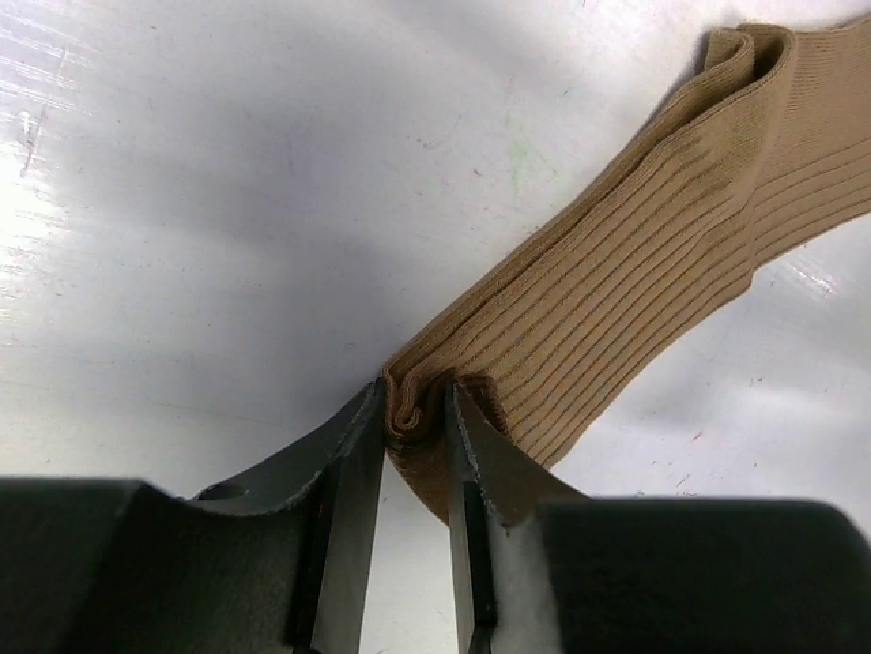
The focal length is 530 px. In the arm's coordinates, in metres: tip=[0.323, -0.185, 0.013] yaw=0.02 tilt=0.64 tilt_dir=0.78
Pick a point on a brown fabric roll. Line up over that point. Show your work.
Brown fabric roll: pixel (751, 164)
Where the gripper would land: (408, 389)
Gap right in the picture ≈ 0.118 m
Gap up in the picture ≈ 0.056 m
Picture right, in the arm's axes = (cos(yaw), sin(yaw)) = (cos(0.02), sin(0.02)) = (1.000, 0.020)
Picture up, in the arm's axes = (-sin(yaw), cos(yaw)) = (-0.020, 1.000)
Move = gap right × picture right + gap up × picture up = 0.118 × (1.000, 0.020) + 0.056 × (-0.020, 1.000) = (0.117, 0.058) m
New position = tip + move = (0.323, -0.185) + (0.117, 0.058) = (0.440, -0.127) m
Distance to move = √(0.117² + 0.058²) = 0.131 m
Lined up already (within 0.02 m)? 0.131 ≥ 0.02, so no
